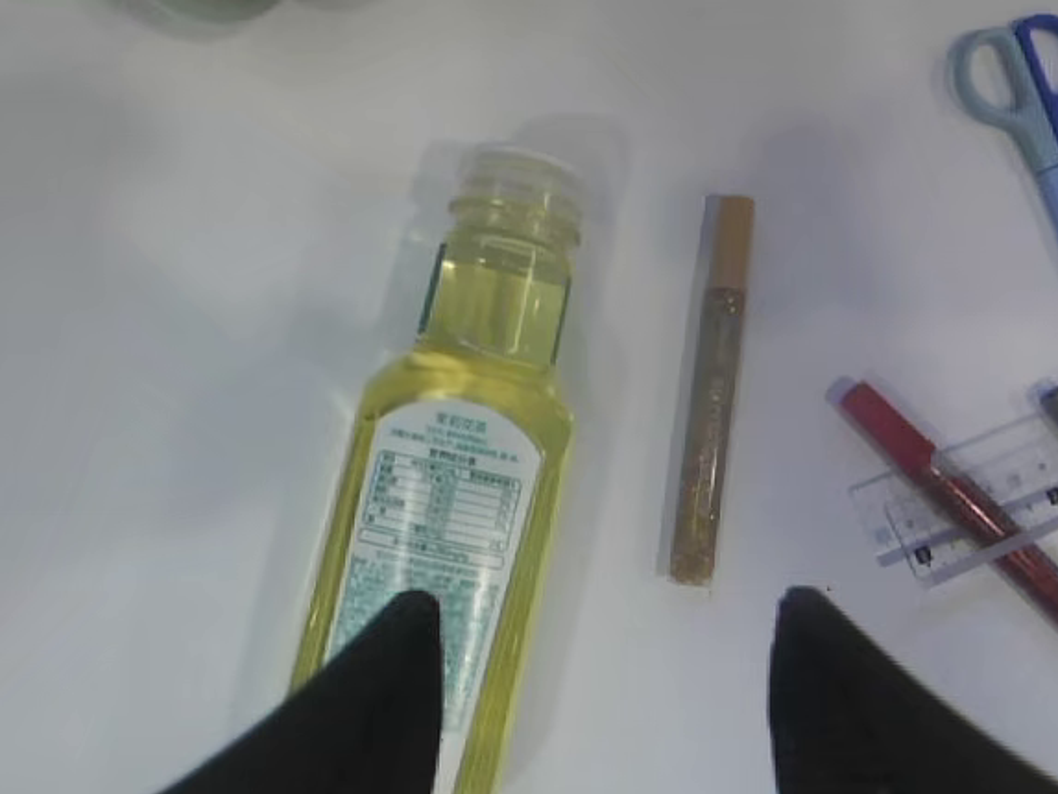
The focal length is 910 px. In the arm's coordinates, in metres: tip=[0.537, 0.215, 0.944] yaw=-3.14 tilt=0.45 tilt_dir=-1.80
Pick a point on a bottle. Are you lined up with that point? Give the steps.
Bottle: pixel (462, 433)
Where the gripper would land: (549, 563)
Error right in the image ≈ -0.024 m
Error up in the image ≈ 0.034 m
Image right, in the arm's axes = (cos(yaw), sin(yaw)) = (cos(-3.14), sin(-3.14)) = (-1.000, -0.002)
Image up, in the arm's axes = (-sin(yaw), cos(yaw)) = (0.002, -1.000)
Move = error right × image right + error up × image up = -0.024 × (-1.000, -0.002) + 0.034 × (0.002, -1.000) = (0.024, -0.034) m
New position = tip + move = (0.537, 0.215) + (0.024, -0.034) = (0.561, 0.181) m
Length of the move = √(0.024² + (-0.034)²) = 0.042 m
Lined up (within 0.02 m)? 0.042 ≥ 0.02, so no
